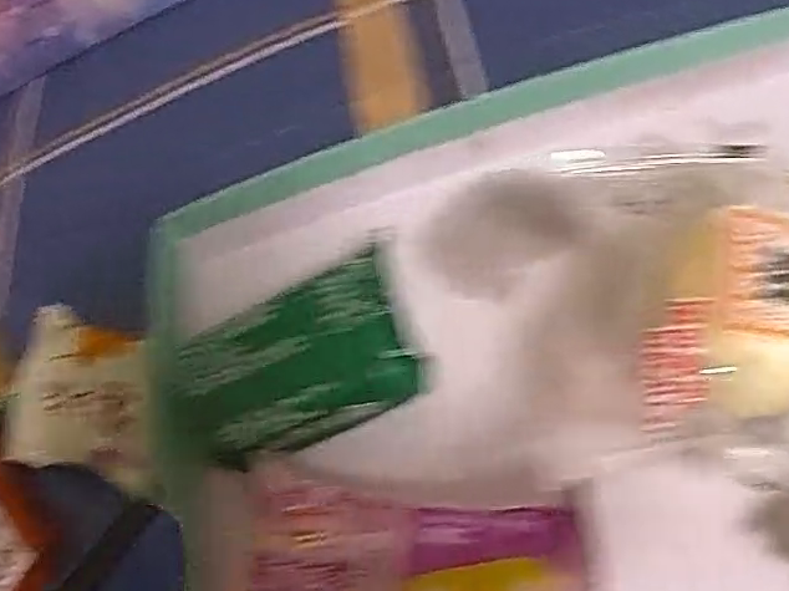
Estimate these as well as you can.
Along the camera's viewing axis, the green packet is 9 in out.
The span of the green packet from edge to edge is 2 in.
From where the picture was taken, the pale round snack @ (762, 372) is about 7 in away.
